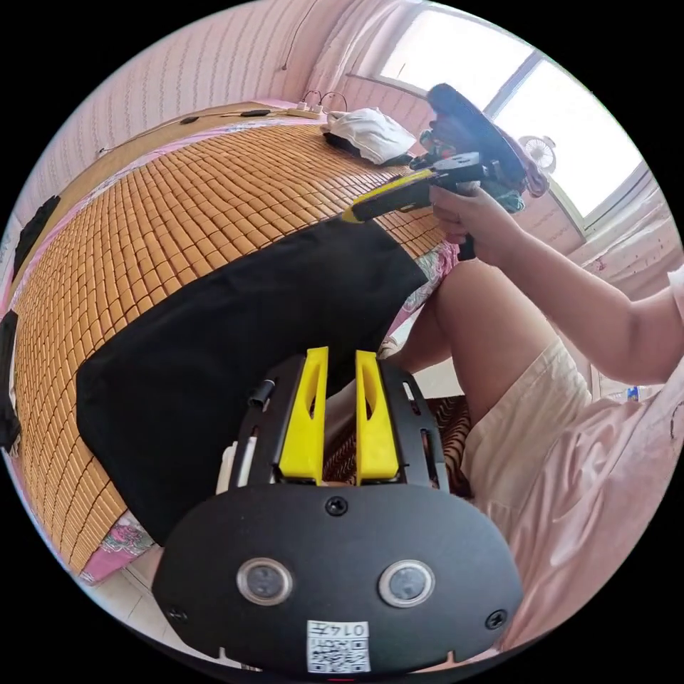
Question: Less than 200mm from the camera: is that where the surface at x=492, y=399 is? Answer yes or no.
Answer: No.

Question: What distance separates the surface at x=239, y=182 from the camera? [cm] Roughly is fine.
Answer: 34

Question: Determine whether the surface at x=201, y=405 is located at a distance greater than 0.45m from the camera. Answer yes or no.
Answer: No.

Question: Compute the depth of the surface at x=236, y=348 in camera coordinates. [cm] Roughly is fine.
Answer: 23

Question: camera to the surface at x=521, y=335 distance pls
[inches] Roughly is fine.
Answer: 11

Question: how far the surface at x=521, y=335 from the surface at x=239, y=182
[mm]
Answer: 674

